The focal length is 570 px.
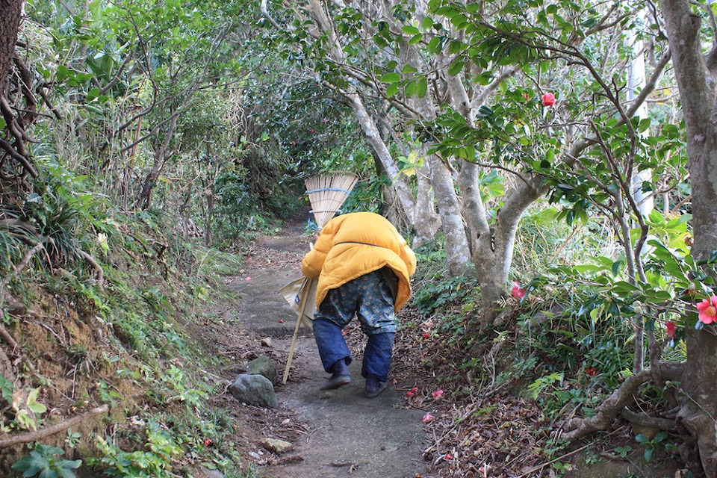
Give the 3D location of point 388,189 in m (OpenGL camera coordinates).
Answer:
(0.54, 0.91, -10.34)

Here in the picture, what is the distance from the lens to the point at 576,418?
10.4ft

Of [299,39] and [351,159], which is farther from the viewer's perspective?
[351,159]

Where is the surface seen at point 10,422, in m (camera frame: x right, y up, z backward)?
(-1.42, -0.75, -2.31)

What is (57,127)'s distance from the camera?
4156 mm

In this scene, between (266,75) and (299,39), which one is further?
(266,75)

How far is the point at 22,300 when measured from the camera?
2840mm

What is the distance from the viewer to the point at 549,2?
674cm

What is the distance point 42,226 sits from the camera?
3.24 metres

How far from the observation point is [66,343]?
2.92 meters

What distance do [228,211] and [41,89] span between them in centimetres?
773

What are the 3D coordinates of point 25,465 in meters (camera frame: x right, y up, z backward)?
(-1.28, -0.87, -2.18)

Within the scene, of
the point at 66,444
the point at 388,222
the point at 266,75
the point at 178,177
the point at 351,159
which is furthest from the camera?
the point at 351,159

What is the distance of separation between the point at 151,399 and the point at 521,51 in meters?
2.73

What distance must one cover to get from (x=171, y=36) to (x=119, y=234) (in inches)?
82.3

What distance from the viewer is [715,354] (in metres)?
2.56

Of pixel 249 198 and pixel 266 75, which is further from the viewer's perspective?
pixel 249 198

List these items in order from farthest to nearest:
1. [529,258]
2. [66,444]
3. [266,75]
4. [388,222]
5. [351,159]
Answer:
[351,159]
[266,75]
[529,258]
[388,222]
[66,444]

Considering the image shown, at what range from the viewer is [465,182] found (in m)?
4.98

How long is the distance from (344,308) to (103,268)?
194 centimetres

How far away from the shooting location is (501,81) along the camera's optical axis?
4.39 metres

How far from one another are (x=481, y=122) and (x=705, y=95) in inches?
40.7

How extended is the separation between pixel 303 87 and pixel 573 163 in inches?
236
